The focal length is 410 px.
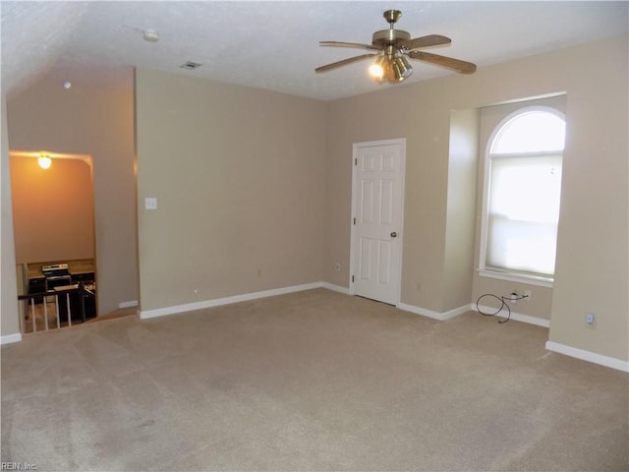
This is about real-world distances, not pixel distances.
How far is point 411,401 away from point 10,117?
18.0 feet

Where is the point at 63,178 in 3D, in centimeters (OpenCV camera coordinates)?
(-480, -110, 786)

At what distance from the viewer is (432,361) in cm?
363

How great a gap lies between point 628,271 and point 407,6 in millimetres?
2791

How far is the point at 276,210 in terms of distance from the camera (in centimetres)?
573

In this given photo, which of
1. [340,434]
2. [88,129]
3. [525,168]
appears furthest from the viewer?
[88,129]

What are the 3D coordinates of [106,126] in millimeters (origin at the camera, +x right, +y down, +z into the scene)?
(-2902, -1530, 5746)

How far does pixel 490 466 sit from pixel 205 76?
4.54 metres

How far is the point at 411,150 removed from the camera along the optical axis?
4.98 metres

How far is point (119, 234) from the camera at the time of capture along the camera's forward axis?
20.1 ft

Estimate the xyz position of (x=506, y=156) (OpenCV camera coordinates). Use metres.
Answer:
(2.22, -0.92, 4.76)

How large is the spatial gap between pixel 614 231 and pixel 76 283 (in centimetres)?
812

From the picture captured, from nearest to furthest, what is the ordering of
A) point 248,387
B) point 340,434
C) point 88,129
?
1. point 340,434
2. point 248,387
3. point 88,129

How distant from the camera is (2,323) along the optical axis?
3859 millimetres

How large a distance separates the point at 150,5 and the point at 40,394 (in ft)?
9.31

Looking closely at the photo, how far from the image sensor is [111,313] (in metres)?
5.98

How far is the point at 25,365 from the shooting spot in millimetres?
3408

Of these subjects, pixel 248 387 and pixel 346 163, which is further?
pixel 346 163

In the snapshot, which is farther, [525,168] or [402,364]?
[525,168]

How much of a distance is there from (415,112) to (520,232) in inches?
72.7

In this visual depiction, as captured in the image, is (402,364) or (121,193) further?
(121,193)

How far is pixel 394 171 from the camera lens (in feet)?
17.1

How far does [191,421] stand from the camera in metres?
2.63
